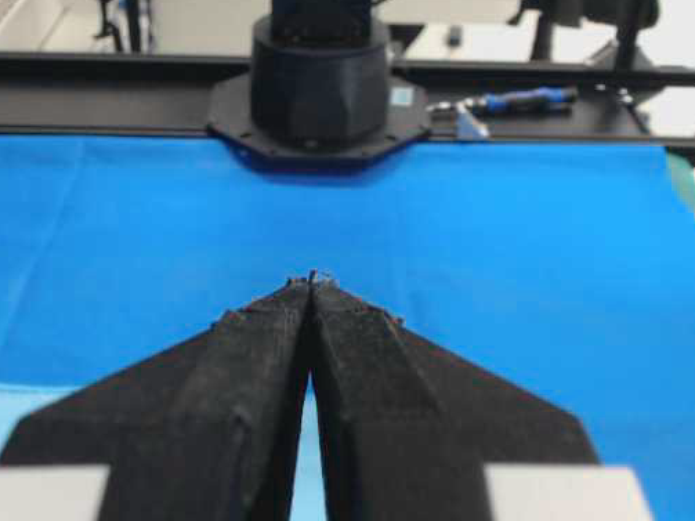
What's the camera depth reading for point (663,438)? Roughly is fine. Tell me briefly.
96 millimeters, roughly.
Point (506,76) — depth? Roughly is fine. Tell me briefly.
Approximately 821 millimeters.
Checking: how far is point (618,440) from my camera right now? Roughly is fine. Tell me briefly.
About 108 millimeters from the camera.
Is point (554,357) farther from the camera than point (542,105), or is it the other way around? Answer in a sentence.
Point (542,105) is the more distant one.
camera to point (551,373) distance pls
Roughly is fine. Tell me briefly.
Roughly 130 millimeters.
